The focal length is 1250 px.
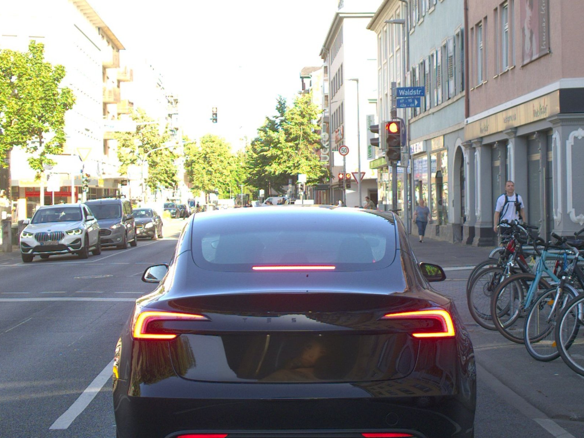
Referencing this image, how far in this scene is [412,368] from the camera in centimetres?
563

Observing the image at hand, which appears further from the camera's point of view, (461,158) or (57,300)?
(461,158)

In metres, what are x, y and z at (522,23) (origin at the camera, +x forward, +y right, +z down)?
(32.76, 6.05, -5.07)

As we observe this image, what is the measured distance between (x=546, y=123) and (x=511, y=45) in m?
4.93

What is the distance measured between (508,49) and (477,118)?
4.63 meters

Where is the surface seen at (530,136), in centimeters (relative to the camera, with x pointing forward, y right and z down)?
(3222, 614, -210)

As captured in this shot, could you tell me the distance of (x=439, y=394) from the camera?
5.78 m

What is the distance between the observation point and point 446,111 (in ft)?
154

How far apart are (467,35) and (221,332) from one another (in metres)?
37.3

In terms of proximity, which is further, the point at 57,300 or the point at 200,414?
the point at 57,300

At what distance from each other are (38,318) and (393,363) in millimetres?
11125

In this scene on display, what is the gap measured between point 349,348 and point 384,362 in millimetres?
175

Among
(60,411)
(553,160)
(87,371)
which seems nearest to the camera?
(60,411)

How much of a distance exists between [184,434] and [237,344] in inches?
19.1

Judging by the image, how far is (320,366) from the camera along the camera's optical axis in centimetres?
570

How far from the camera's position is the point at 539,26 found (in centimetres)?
3044

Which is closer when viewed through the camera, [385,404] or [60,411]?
[385,404]

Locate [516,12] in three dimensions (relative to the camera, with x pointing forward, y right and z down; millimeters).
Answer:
(34134, 6124, -5609)

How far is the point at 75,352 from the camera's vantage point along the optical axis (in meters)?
12.6

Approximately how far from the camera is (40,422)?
8.63 m

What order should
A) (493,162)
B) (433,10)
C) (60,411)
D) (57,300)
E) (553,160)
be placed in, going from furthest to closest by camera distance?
1. (433,10)
2. (493,162)
3. (553,160)
4. (57,300)
5. (60,411)

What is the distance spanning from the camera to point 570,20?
27.4 m

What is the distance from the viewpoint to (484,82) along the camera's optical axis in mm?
38885
